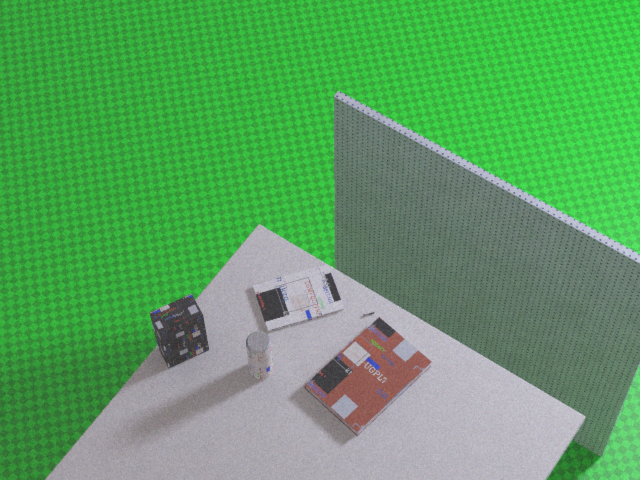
Could you work out the distance between the can seen at (259, 355) and the book seen at (368, 376)?
A. 0.5 feet B. 0.8 feet C. 1.4 feet D. 0.3 feet
Answer: B
What's the straight distance from the point at (366, 468) over to the box seen at (179, 330)?
A. 1.6 feet B. 3.1 feet
Answer: A
What's the distance to the can seen at (259, 355) from the camera position?
A. 4.6 feet B. 2.1 feet C. 9.9 feet D. 21.2 feet
Answer: C
Can you measure the point at (394, 346) to the point at (358, 340)?
A. 0.3 feet B. 0.1 feet
Answer: A
